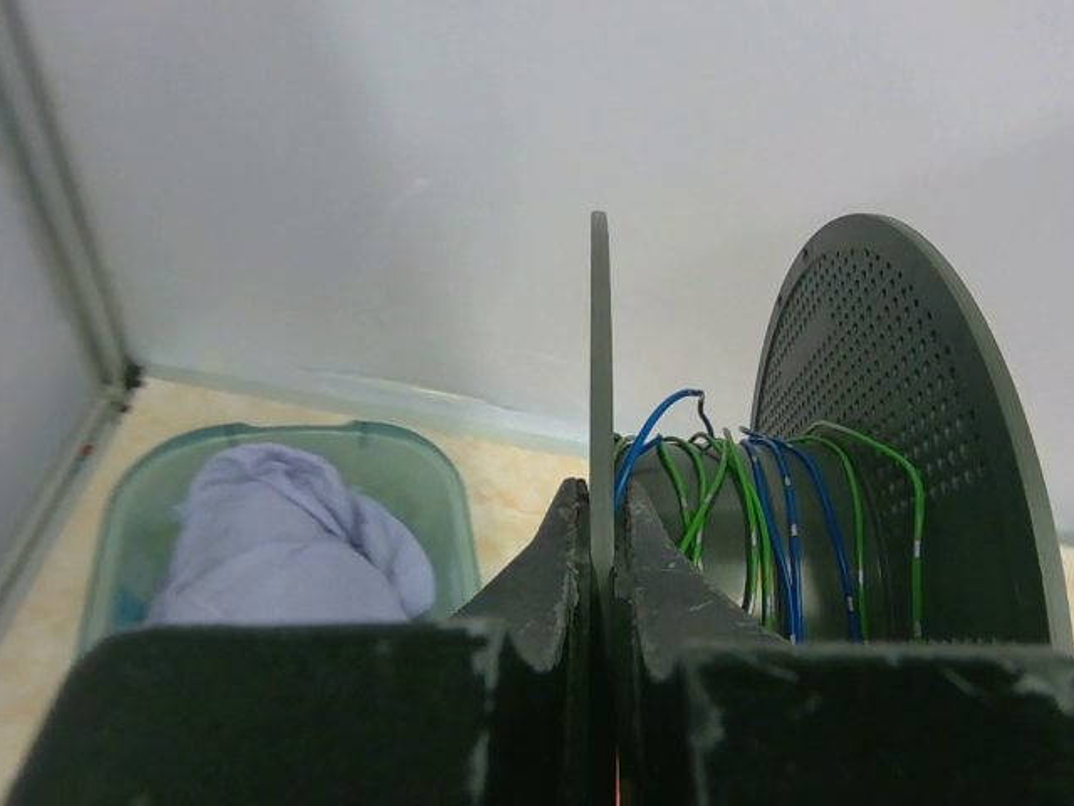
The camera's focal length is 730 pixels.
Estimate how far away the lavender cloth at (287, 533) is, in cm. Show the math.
Real span ≈ 16.8 cm
Edges: (180, 533), (411, 533)
Span in pixels = 411 - 180 = 231 px
Distance from the camera = focal length × real span / span in pixels = 730 × 16.8 / 231 = 53.1 cm
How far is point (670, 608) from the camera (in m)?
0.083
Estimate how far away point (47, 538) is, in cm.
57.1
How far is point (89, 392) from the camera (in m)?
0.656
